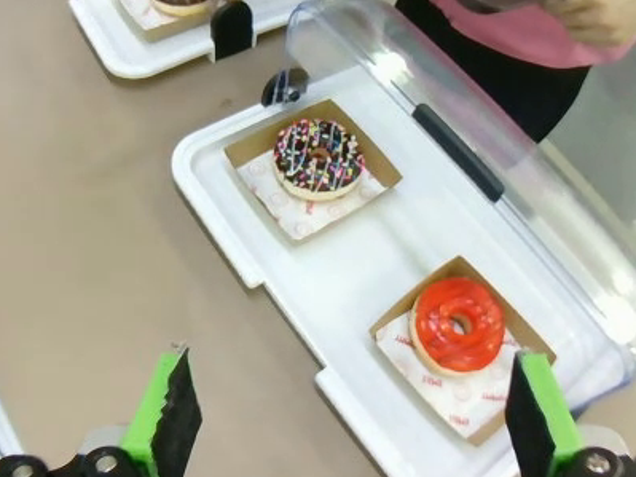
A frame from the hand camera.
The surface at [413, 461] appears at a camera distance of 481mm.
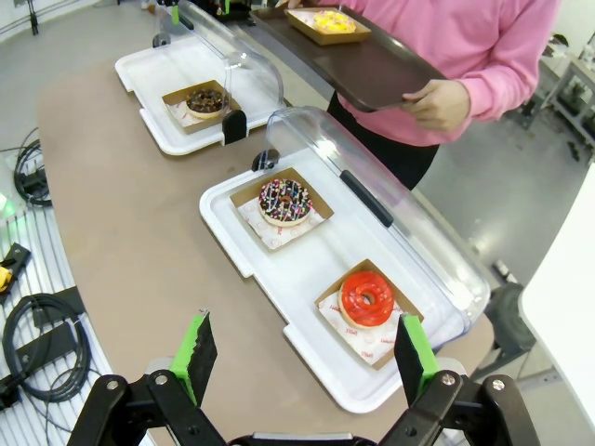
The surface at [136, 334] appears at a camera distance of 459mm.
